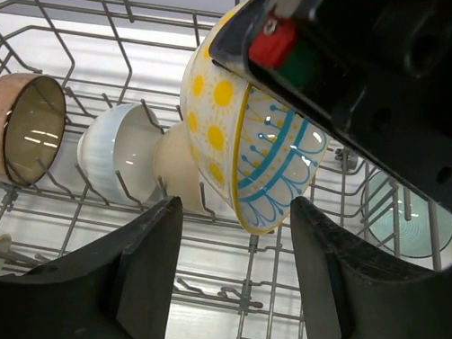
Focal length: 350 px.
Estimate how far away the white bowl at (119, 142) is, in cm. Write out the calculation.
Physical span ≈ 10.6 cm
Edge pixels: (113, 200), (123, 105)
Span in the image = √((123 - 113)² + (200 - 105)²) = 96 px
Depth = focal length × physical span / span in the image = 350 × 10.6 / 96 = 38.6 cm
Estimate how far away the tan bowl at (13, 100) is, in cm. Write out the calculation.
Physical span ≈ 11.5 cm
Edge pixels: (13, 74), (13, 182)
Span in the image = 182 - 74 = 108 px
Depth = focal length × physical span / span in the image = 350 × 11.5 / 108 = 37.3 cm
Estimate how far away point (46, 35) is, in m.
0.551
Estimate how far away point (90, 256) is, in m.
0.084
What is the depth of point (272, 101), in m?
0.215
